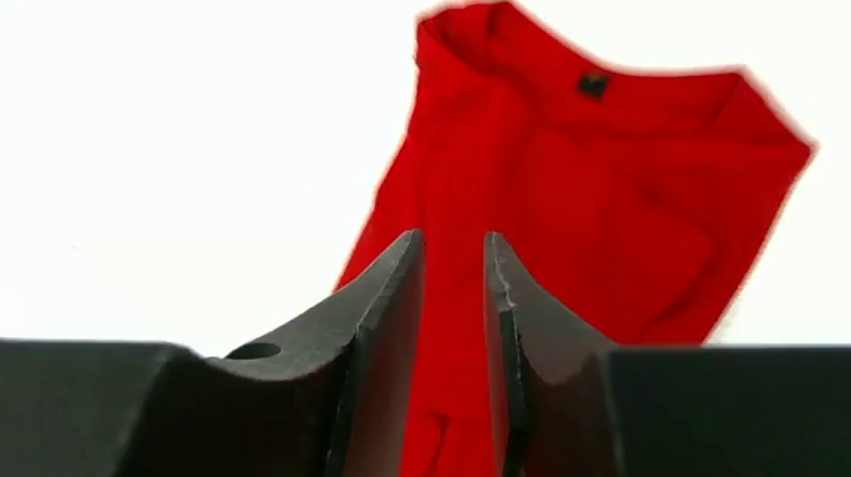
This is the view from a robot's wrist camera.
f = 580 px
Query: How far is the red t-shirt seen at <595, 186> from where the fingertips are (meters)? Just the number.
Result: 0.214
